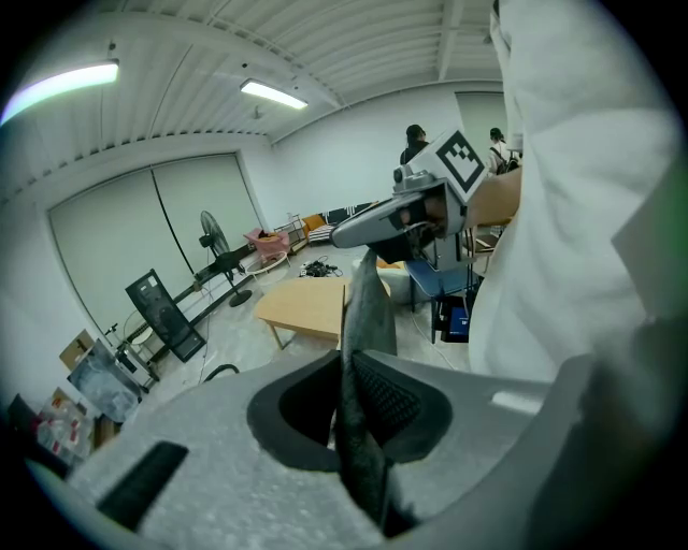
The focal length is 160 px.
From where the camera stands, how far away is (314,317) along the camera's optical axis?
919mm

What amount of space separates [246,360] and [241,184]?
11.252 feet

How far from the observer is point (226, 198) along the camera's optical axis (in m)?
2.676

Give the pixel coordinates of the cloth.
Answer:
(366, 312)

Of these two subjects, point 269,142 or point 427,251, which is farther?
point 269,142

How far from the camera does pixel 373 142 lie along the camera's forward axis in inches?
103.49

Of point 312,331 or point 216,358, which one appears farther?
point 216,358

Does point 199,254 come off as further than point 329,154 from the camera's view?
No

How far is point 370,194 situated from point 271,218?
2.272m

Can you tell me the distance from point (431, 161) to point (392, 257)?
0.134m

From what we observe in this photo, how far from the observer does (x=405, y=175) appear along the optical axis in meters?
0.175

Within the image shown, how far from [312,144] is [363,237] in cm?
398.7

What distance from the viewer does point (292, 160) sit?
10.927 ft

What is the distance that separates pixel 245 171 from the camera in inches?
112.09

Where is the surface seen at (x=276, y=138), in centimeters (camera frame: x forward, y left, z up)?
(304.9, 152.8, 311.4)

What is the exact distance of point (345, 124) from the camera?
2.586m

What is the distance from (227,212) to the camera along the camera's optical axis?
2.730 m

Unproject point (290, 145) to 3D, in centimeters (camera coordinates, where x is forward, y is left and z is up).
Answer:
(315.4, 118.7, 290.9)
